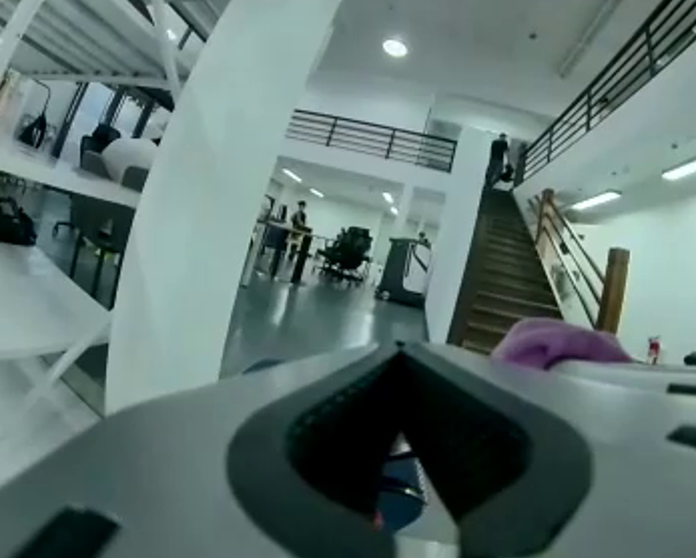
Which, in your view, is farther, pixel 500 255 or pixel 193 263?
pixel 500 255

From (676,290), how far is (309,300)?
13.605 feet

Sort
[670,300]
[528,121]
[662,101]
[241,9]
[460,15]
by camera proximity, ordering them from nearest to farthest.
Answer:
[241,9] < [662,101] < [670,300] < [460,15] < [528,121]

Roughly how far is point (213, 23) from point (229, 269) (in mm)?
6690

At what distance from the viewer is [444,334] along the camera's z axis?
246.2 centimetres

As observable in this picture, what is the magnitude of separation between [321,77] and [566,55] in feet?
17.605

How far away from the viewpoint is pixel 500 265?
132.60 inches

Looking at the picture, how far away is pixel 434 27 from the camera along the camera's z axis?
4.102 meters

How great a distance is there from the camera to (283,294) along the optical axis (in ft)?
11.749

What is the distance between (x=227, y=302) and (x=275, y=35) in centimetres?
74.7

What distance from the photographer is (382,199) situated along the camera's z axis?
253.18 inches

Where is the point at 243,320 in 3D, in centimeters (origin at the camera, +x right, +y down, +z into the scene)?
(-81.4, 33.7, 244.1)

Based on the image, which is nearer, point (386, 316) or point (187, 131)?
point (187, 131)

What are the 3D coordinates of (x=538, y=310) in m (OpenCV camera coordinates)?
(1.922, 0.410, 2.809)

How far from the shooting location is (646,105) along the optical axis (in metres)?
1.534

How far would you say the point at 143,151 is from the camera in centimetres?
121.8

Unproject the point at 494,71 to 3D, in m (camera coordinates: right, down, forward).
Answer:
(2.951, -4.170, 4.718)

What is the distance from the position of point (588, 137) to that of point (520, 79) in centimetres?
354.4

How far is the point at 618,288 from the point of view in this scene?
200.8cm

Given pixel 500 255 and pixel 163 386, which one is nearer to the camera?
pixel 163 386

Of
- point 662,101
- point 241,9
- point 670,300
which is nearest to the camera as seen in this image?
point 241,9

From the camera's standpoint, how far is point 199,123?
65.2 cm

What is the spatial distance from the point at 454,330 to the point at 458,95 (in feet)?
18.611
